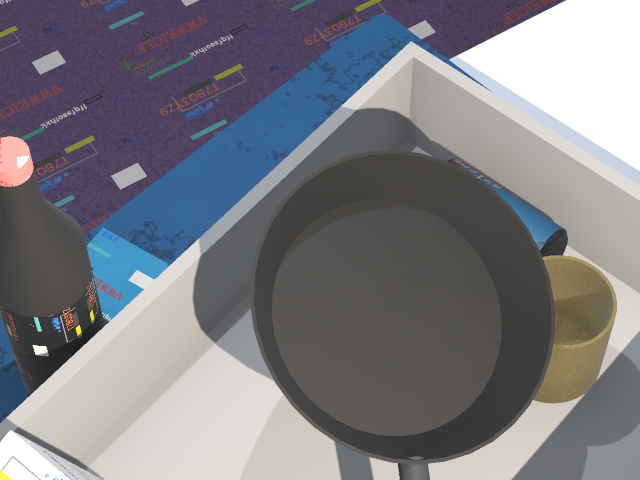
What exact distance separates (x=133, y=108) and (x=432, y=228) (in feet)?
4.423

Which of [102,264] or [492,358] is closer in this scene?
[492,358]

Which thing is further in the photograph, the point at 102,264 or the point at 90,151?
the point at 90,151

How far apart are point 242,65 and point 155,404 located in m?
1.336

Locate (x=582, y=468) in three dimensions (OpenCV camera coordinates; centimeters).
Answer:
(21.0, 18.3, 127.3)

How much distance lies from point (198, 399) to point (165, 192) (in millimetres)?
214

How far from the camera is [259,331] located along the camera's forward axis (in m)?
1.148

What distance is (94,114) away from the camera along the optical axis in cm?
252.2

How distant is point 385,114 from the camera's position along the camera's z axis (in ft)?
4.532

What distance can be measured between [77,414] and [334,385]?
204mm

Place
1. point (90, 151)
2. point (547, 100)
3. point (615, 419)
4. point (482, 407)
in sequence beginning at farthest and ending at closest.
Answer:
point (90, 151)
point (547, 100)
point (615, 419)
point (482, 407)

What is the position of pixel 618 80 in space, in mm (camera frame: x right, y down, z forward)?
(281, -150, 1498)

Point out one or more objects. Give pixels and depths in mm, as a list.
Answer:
- pan (402, 308): 1226 mm

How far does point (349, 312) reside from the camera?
47.76 inches

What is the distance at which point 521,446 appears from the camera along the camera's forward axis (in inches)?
50.54

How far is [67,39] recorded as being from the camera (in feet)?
8.560

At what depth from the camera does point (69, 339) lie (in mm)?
1219

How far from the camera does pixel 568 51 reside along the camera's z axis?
4.982 ft
